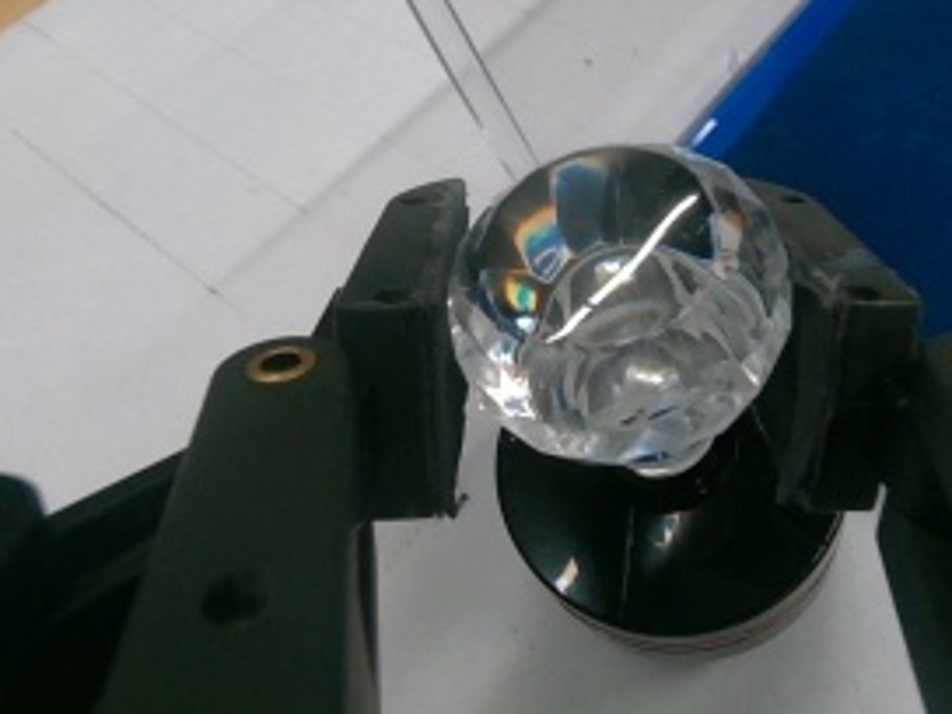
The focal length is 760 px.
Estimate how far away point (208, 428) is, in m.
0.069
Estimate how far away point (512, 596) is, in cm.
13.9
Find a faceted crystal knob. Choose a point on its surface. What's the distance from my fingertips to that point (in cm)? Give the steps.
Where the fingertips would meet: at (591, 262), depth ≈ 10.8 cm
Faceted crystal knob: at (621, 288), depth ≈ 9.0 cm
Forward = object depth - fingertip depth = 9.0 - 10.8 = -1.8 cm
Right of the fingertips ≈ 0.3 cm
Down from the fingertips ≈ 0.4 cm
Total distance = √(forward² + right² + down²) = √((-1.8)² + 0.3² + 0.4²) = 1.9 cm
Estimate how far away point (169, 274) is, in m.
0.189
